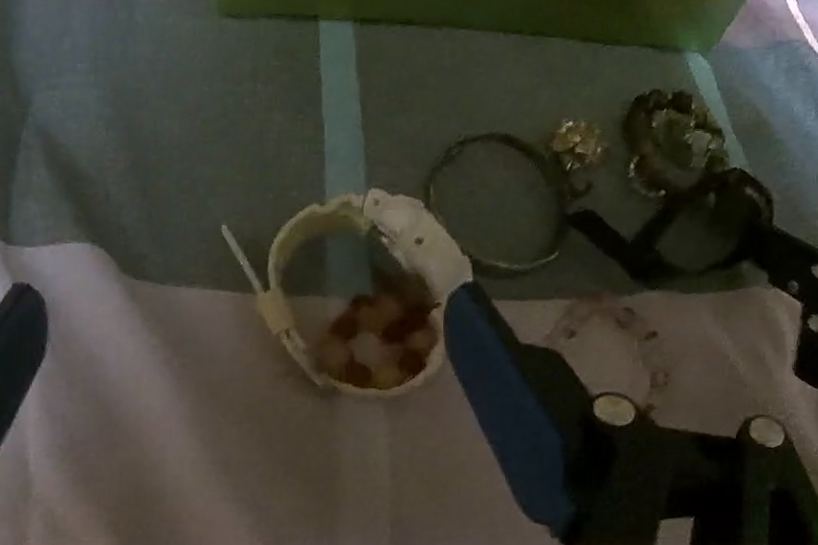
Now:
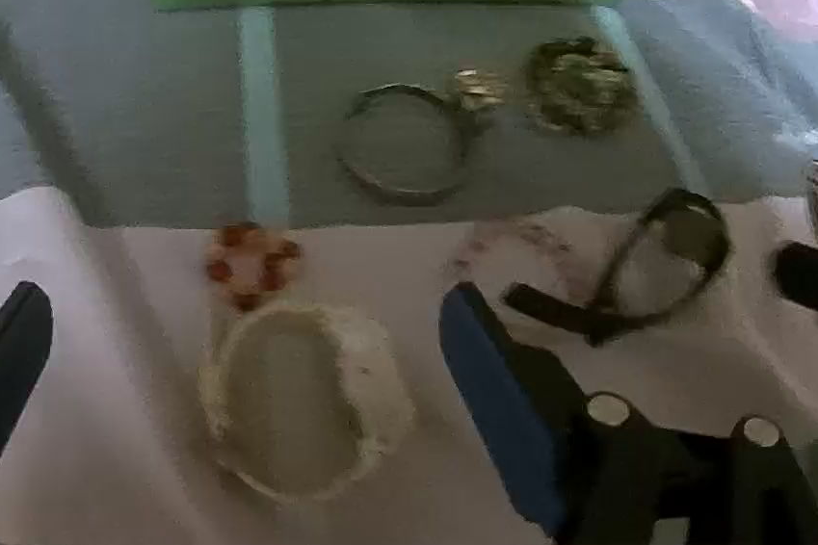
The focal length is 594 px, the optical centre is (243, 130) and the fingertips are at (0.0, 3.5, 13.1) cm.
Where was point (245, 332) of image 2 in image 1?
[313, 418]
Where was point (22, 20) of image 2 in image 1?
[61, 13]
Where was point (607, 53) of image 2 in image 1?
[701, 110]
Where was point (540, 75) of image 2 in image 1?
[638, 132]
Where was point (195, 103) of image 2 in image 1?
[265, 136]
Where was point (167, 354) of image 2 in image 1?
[222, 440]
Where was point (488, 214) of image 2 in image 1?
[581, 292]
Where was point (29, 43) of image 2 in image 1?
[68, 43]
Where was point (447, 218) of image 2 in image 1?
[540, 295]
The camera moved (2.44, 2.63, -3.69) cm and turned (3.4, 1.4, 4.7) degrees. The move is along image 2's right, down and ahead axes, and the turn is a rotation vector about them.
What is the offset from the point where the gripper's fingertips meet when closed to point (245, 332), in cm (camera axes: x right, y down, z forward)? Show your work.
Same point in image 1: (313, 418)
Lens distortion: too large to triangulate
Depth ~ 18.8 cm
Right of the camera ~ 0.1 cm
Down from the camera ~ 6.7 cm
From the fingertips = (right, down, depth) - fingertips = (0.1, 6.7, 18.8) - (0.0, 3.5, 13.1) = (0.1, 3.2, 5.7) cm
If I closed now, would that point be between the fingertips? no
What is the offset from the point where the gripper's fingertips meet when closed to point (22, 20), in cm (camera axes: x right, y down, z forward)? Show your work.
Same point in image 1: (61, 13)
Lens distortion: small
Corrected for the turn = (61, 13) rotated by (-3.4, -1.4, -4.7) degrees = (39, 64)
Shift in y = 64 - 20 = 44 px
Pixels from centre = 64 - 130 = -66 px
Depth = (focal length * move down - pixels from centre * move ahead) / shift = (594 * 2.63 - (-66) * (-3.69)) / 44 = (1562.22 - 243.54) / 44 = 1318.68 / 44 = 30.0 cm
Right of the camera ~ -11.9 cm
Down from the camera ~ -5.9 cm
From the fingertips = (right, down, depth) - fingertips = (-11.9, -5.9, 30.0) - (0.0, 3.5, 13.1) = (-11.9, -9.4, 16.9) cm
If I closed now, would that point be between the fingertips? no
